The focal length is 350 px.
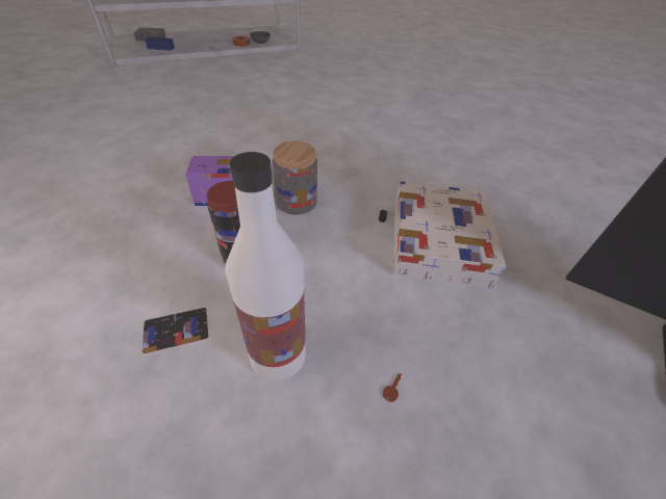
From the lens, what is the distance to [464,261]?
0.535 metres

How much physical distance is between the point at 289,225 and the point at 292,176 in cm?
9.7

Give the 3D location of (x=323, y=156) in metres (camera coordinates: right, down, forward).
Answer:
(-0.024, -0.223, 0.830)

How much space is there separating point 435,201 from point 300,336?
1.231ft

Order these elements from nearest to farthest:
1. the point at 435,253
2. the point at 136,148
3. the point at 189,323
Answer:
the point at 189,323
the point at 435,253
the point at 136,148

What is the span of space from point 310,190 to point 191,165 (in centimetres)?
22.7

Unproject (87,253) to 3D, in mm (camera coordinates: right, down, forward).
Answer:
(-414, 6, 585)

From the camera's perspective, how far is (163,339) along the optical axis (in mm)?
481

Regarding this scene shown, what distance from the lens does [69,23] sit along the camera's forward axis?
1.469 meters

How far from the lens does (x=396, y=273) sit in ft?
1.894

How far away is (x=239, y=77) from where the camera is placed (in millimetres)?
1145

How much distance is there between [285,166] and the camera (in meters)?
0.598

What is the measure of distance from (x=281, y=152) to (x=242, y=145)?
0.285 m

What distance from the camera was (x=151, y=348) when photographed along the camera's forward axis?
0.470 m

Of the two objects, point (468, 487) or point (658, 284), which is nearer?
point (468, 487)

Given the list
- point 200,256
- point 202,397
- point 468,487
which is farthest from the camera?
point 200,256

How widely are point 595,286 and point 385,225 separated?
1.110 feet

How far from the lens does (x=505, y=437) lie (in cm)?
41.4

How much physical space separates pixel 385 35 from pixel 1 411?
1.742 meters

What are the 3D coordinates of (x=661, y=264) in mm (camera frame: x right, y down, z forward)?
(395, 18, 416)

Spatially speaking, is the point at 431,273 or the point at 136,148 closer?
the point at 431,273

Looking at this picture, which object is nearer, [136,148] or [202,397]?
[202,397]

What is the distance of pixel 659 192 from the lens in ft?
1.228
